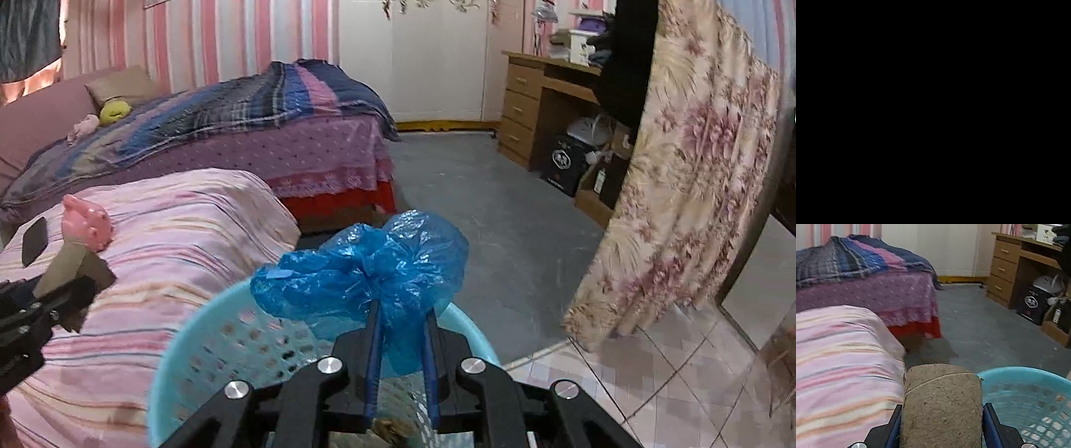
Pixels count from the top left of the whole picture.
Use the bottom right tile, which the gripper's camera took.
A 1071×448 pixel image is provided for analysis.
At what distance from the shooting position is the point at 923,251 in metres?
2.24

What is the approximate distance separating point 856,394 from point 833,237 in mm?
2637

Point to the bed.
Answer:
(826,353)

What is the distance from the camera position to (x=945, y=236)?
223.4 cm

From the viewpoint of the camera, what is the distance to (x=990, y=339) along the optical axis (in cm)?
138.3

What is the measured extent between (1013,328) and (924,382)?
1.60 metres

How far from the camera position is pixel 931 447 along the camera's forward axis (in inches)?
3.34

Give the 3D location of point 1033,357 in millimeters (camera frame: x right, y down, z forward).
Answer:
(655, 129, 1225)

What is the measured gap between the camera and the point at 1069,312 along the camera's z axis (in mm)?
1332

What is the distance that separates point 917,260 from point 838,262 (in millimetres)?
379

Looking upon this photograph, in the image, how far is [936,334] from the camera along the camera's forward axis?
1.05 m

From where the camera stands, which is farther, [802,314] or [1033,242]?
[1033,242]

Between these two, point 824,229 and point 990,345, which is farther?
point 824,229

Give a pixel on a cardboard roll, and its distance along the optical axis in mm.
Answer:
[942,414], 98 mm

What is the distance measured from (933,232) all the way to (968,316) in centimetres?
116.5

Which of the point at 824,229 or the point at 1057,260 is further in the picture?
the point at 824,229

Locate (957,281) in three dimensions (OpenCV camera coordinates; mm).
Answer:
(302, -703, 2583)

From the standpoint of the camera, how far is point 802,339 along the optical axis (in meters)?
0.31

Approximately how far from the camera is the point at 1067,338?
134.9cm
